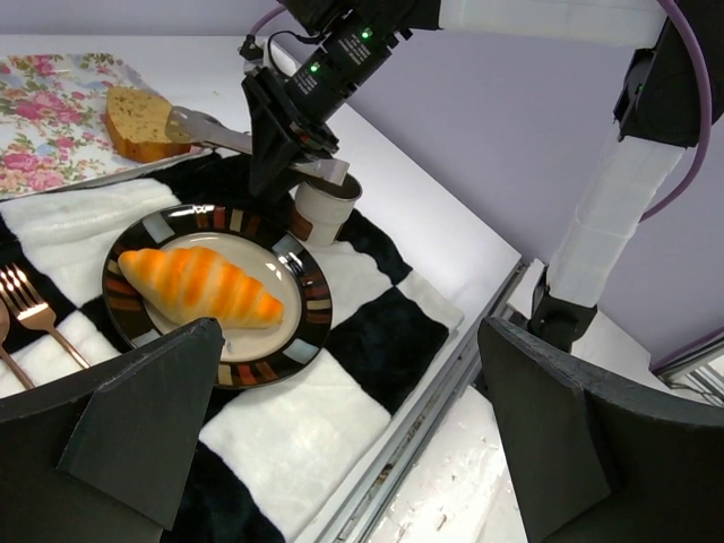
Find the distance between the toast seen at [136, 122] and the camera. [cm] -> 53.5 centimetres.
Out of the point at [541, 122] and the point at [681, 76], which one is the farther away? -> The point at [541, 122].
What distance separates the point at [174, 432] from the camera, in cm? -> 11.5 centimetres.
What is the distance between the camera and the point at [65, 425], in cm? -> 7.4 centimetres.
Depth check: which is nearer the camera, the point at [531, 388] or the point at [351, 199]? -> The point at [531, 388].
